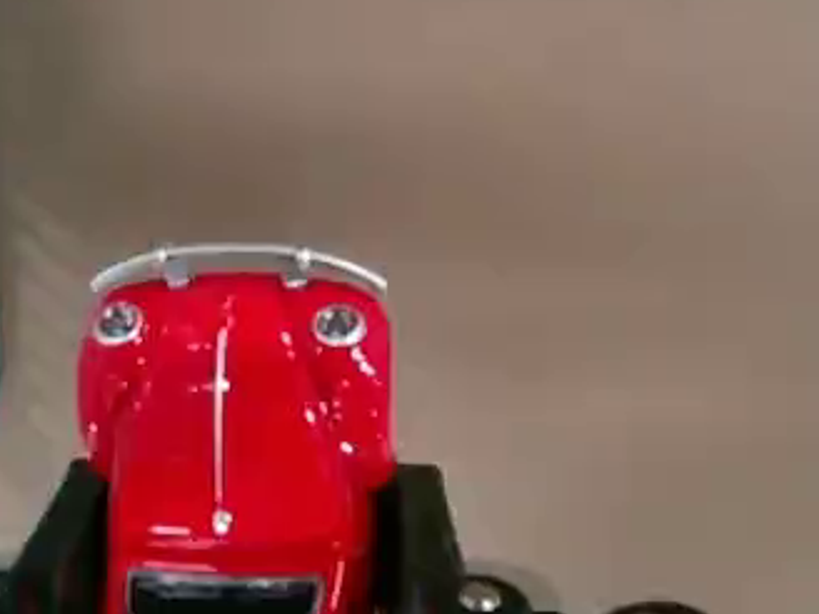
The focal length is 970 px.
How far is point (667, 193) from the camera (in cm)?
39.4
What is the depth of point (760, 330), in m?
0.408
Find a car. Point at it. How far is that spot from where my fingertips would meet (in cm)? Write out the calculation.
Where the fingertips would meet: pixel (260, 510), depth ≈ 15.6 cm
Car: pixel (235, 448), depth ≈ 12.7 cm
Forward = object depth - fingertip depth = 12.7 - 15.6 = -2.9 cm
Right of the fingertips ≈ -0.2 cm
Down from the fingertips ≈ -1.8 cm
Straight-line distance = sqrt(forward^2 + right^2 + down^2) = sqrt((-2.9)^2 + (-0.2)^2 + (-1.8)^2) = 3.4 cm
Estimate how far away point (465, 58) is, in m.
0.382
